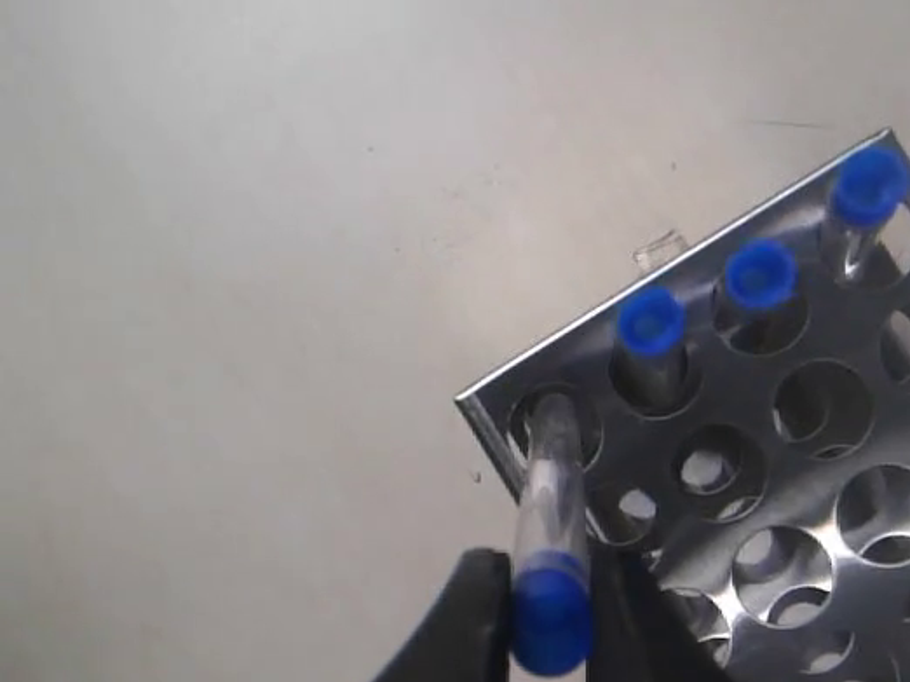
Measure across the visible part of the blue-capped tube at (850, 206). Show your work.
Actual span ≈ 1.1 cm
Endpoints: (828, 195), (884, 224)
Span in the image = √((884 - 828)² + (224 - 195)²) = 63 px
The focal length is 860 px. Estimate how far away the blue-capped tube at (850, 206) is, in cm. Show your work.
Depth = focal length · actual span / span in the image = 860 · 1.1 / 63 = 15.0 cm
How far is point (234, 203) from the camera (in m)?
0.28
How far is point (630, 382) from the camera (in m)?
0.19
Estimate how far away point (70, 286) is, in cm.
28.4
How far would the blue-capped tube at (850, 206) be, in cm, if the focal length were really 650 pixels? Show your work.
Depth = focal length · actual span / span in the image = 650 · 1.1 / 63 = 11.3 cm
